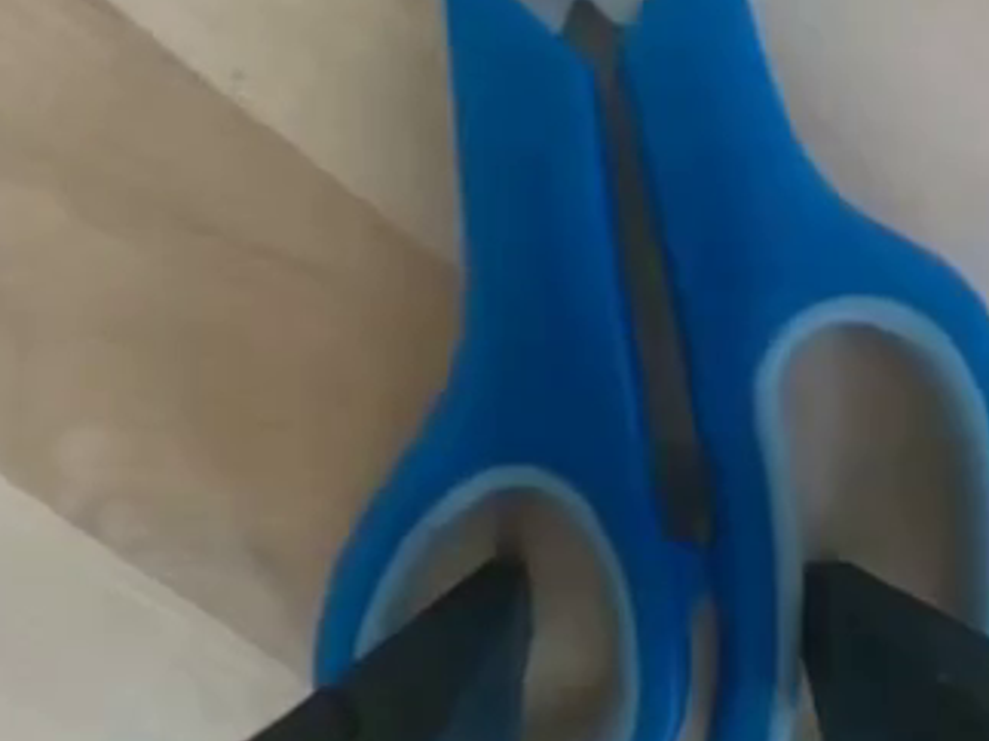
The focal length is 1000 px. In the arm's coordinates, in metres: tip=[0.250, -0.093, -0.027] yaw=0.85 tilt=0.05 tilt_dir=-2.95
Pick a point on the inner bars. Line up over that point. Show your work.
Inner bars: at (672, 525)
Going straight down, the gripper lands at: (686, 619)
Gap right in the image ≈ -0.002 m
Gap up in the image ≈ 0.014 m
Image right, in the arm's axes = (cos(yaw), sin(yaw)) = (cos(0.85), sin(0.85)) = (0.660, 0.751)
Image up, in the arm's axes = (-sin(yaw), cos(yaw)) = (-0.751, 0.660)
Move = gap right × image right + gap up × image up = -0.002 × (0.660, 0.751) + 0.014 × (-0.751, 0.660) = (-0.012, 0.008) m
New position = tip + move = (0.250, -0.093) + (-0.012, 0.008) = (0.238, -0.085) m
Length of the move = √((-0.012)² + 0.008²) = 0.014 m
Lined up already (within 0.02 m)? 0.014 < 0.02, so yes
